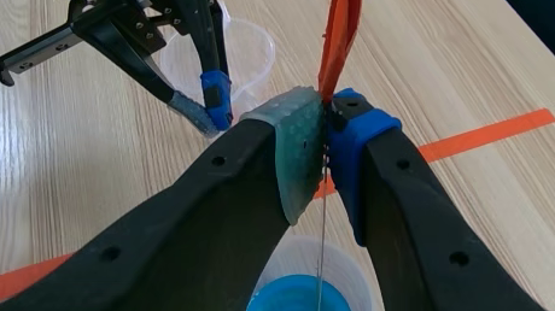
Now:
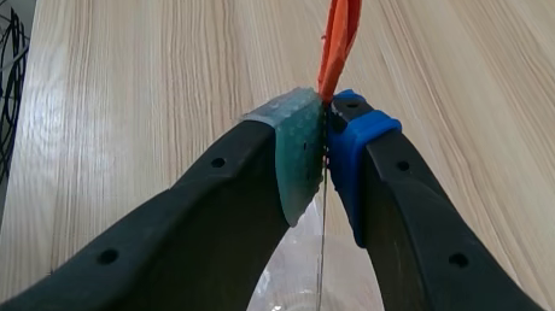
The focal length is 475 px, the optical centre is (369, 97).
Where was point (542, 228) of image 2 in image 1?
[407, 52]
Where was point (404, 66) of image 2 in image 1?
out of view
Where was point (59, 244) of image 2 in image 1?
[37, 78]
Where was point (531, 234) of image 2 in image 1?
[399, 55]
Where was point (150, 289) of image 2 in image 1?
on the gripper
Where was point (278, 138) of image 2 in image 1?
on the gripper
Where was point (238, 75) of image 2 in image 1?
out of view
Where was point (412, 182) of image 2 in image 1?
on the gripper
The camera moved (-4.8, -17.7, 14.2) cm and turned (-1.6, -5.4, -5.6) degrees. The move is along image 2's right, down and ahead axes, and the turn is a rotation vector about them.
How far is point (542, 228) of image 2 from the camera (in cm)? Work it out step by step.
Match in image 1: (407, 52)
Lens distortion: small
Without the rotation = (407, 52) rotated by (1.6, 5.4, 5.6) degrees = (458, 44)
Parallax in y = 44 − 228 = -184 px
Pixels from centre = 44 − 97 = -53 px
Depth = (focal length × move down − pixels from centre × move ahead) ÷ parallax = (475 × (-17.7) − (-53) × 14.2) ÷ (-184) = (-8407.5 − (-752.6)) ÷ (-184) = -7654.9 ÷ (-184) = 41.6 cm
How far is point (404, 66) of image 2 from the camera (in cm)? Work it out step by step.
Match in image 1: out of view, so can't triangulate
Estimated depth ≈ 51.1 cm
